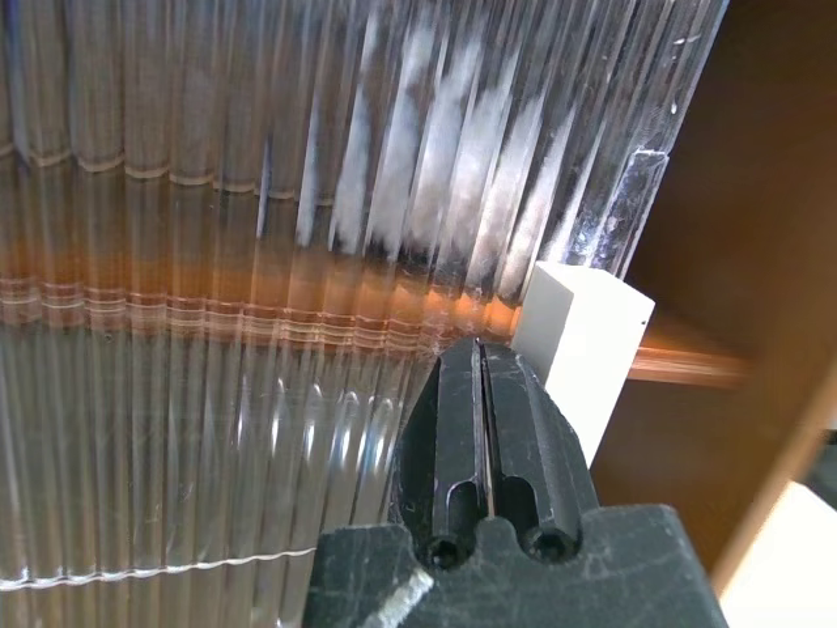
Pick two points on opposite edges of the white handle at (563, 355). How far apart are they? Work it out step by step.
True span ≈ 2.5 cm
Edge pixels: (514, 335), (625, 380)
Span in pixels = √((625 - 514)² + (380 - 335)²) = 120 px
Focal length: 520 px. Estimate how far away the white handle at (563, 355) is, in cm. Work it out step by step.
Distance from the camera = focal length × true span / span in pixels = 520 × 2.5 / 120 = 10.8 cm
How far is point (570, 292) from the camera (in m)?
0.097
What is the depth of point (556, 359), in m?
0.104
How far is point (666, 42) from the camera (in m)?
0.118
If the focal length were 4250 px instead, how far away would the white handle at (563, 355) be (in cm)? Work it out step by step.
Distance from the camera = focal length × true span / span in pixels = 4250 × 2.5 / 120 = 88.5 cm
